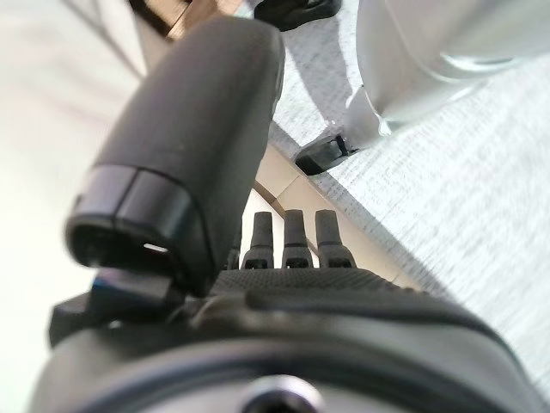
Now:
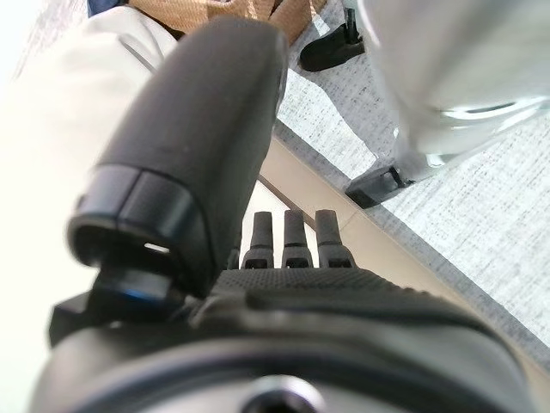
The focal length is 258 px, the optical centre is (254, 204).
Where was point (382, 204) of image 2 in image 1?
[328, 171]
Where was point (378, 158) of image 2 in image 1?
[327, 127]
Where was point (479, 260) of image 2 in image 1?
[406, 223]
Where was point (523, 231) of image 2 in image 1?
[444, 198]
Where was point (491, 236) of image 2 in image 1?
[417, 201]
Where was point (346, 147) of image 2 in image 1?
[298, 114]
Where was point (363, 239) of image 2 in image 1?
[303, 202]
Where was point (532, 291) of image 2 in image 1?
[447, 249]
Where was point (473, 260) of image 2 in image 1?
[401, 222]
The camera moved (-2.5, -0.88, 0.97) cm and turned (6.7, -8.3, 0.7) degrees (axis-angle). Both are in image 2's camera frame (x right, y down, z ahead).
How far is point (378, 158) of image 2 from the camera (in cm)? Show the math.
In image 1: (327, 127)
Lens distortion: small
Without the rotation = (327, 127) rotated by (-6.7, 8.3, -0.7) degrees = (366, 155)
Shift in x = 366 - 378 = -12 px
Pixels from centre = 366 - 254 = 112 px
Depth = (focal length · move right - pixels from centre · move ahead) / shift = (258 · (-2.5) - 112 · 0.97) / (-12) = (-645 - 108.64) / (-12) = -753.64 / (-12) = 62.8 cm
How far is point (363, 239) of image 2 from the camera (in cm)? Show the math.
In image 1: (303, 202)
Lens distortion: small
Without the rotation = (303, 202) rotated by (-6.7, 8.3, -0.7) degrees = (344, 232)
Shift in x = 344 - 363 = -19 px
Pixels from centre = 344 - 254 = 90 px
Depth = (focal length · move right - pixels from centre · move ahead) / shift = (258 · (-2.5) - 90 · 0.97) / (-19) = (-645 - 87.3) / (-19) = -732.3 / (-19) = 38.5 cm
